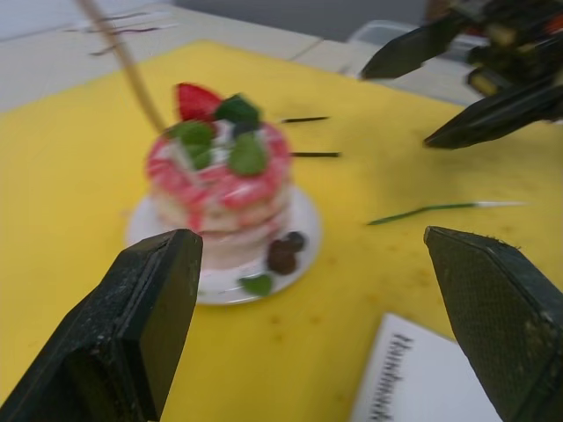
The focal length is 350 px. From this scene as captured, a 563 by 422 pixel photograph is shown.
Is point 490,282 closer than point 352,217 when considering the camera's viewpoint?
Yes

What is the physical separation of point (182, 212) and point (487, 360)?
0.448ft

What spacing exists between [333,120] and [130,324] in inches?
13.33

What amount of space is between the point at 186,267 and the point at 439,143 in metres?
0.173

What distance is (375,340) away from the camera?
0.180 metres

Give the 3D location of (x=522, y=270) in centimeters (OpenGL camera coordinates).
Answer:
(4.9, -1.2, -6.7)

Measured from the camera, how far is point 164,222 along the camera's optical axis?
0.183 m

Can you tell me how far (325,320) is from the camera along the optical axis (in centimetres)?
18.7

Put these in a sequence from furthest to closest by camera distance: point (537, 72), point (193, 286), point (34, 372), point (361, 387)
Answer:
point (537, 72) → point (361, 387) → point (193, 286) → point (34, 372)

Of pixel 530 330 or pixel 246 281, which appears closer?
pixel 530 330

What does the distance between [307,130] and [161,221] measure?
0.666 feet

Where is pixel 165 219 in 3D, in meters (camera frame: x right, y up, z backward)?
(-0.057, -0.004, -0.180)

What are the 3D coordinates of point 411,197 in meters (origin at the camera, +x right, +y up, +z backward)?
(0.107, 0.012, -0.275)

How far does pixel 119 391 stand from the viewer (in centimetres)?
5.7

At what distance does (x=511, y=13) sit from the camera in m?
0.201

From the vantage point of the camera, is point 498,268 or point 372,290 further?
point 372,290

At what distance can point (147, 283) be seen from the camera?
6.5 cm

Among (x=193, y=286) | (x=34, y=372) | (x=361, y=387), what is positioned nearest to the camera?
(x=34, y=372)

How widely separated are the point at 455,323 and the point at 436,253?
0.74 inches

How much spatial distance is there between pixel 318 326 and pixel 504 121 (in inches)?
5.96

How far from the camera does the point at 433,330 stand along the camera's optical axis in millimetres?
188

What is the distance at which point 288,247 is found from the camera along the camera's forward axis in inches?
7.66

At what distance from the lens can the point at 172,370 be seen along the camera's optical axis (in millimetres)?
73
